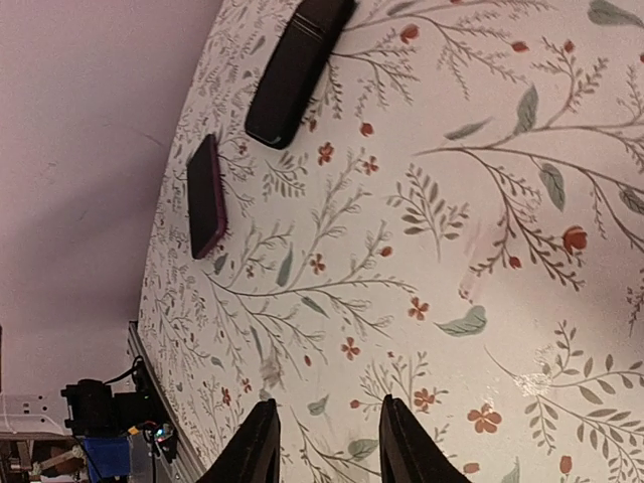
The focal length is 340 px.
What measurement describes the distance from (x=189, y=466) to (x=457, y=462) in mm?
392

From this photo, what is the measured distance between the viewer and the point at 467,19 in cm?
16.5

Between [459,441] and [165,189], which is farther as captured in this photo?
[165,189]

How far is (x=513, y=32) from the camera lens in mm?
144

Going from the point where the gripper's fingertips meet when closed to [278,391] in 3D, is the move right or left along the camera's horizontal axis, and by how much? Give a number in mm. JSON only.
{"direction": "left", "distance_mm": 37}

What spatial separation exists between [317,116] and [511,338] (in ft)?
0.670

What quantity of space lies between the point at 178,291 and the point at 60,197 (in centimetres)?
31.0

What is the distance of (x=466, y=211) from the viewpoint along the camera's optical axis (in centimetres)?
16.2

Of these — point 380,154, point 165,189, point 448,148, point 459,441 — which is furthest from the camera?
point 165,189

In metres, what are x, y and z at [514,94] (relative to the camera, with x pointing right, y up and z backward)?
(0.097, 0.074, -0.145)

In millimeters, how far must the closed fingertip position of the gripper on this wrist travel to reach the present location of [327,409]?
134

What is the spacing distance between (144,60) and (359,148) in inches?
20.20

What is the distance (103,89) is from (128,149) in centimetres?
12.1

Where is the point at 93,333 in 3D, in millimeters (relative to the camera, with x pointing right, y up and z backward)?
(-475, -193, -580)

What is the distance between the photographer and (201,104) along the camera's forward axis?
0.449 metres

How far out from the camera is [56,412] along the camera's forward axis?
0.337 meters

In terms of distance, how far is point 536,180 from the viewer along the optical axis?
0.136 metres

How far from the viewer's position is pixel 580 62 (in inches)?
4.66

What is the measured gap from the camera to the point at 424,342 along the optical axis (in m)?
0.170

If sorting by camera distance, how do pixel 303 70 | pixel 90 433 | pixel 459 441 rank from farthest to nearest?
pixel 90 433 → pixel 303 70 → pixel 459 441

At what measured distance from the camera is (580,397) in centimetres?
10.8

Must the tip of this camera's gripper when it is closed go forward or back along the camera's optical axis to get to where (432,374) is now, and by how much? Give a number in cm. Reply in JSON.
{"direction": "forward", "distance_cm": 7.0}

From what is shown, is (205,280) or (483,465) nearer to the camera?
(483,465)

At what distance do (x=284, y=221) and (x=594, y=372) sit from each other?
0.229 m

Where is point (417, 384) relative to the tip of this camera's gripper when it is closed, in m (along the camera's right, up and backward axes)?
(0.049, -0.025, -0.075)

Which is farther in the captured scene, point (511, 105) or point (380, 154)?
point (380, 154)

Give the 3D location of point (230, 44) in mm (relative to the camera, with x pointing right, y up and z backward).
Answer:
(-128, 270, -411)
